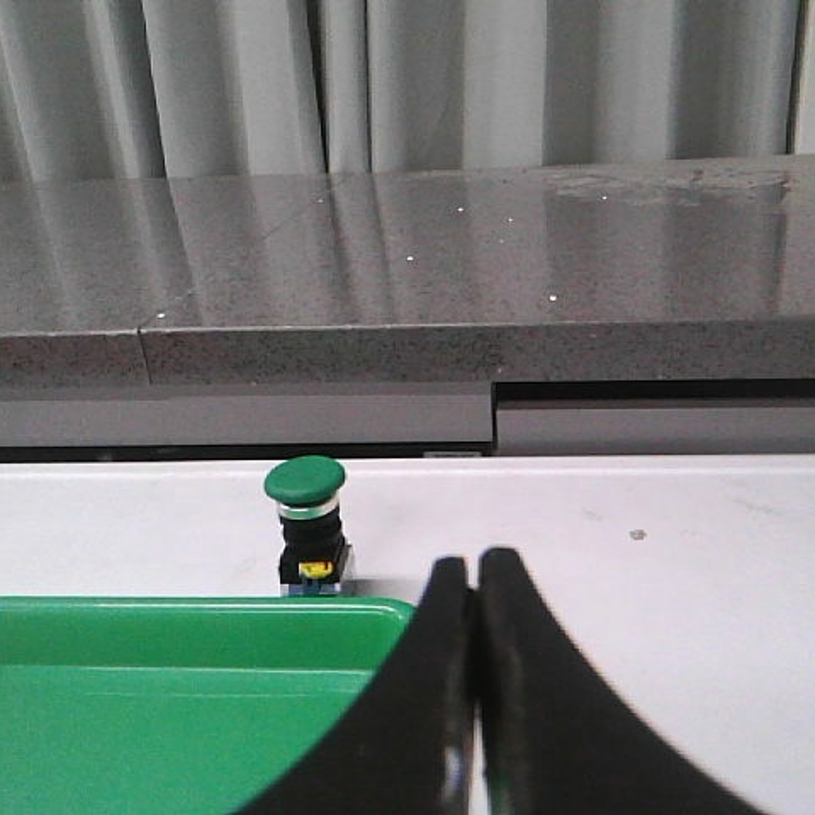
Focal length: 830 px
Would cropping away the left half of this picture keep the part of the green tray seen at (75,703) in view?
no

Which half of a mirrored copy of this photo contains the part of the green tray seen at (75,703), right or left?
right

